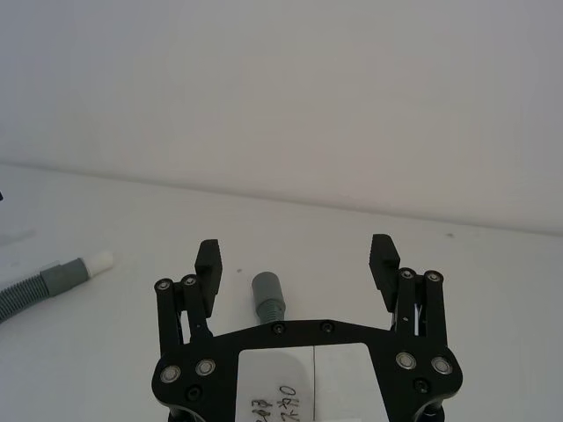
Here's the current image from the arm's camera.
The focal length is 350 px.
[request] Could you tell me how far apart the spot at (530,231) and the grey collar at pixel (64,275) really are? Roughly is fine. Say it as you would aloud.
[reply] Fifty-five centimetres
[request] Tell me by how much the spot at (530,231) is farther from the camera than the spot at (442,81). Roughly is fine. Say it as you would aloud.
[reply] Eight centimetres
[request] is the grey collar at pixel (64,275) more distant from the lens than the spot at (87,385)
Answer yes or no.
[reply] Yes
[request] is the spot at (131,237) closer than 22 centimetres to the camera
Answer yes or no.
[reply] No
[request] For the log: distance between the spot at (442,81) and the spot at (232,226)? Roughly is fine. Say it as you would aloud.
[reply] Twenty-nine centimetres
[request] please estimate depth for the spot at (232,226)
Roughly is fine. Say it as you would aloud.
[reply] Forty-three centimetres
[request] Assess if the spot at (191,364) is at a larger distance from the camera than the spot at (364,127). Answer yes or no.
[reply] No
